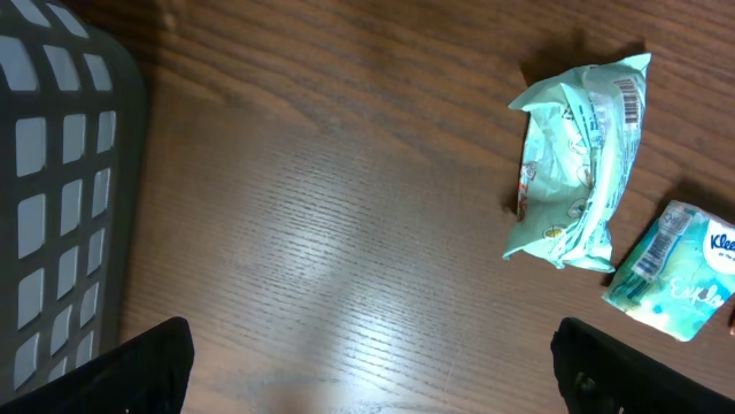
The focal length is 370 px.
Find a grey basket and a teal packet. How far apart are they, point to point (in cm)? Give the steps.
Grey basket: at (72, 93), depth ≈ 15.9 cm
Teal packet: at (586, 105), depth ≈ 18.2 cm
Difference in the image plane ≈ 23.5 cm
Depth difference = 18.2 - 15.9 = 2.3 cm
Distance = √(difference in the image plane² + depth difference²) = √(23.5² + 2.3²) = 23.6 cm
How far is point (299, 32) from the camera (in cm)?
21.8
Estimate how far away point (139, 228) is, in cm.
26.3
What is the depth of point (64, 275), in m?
0.19
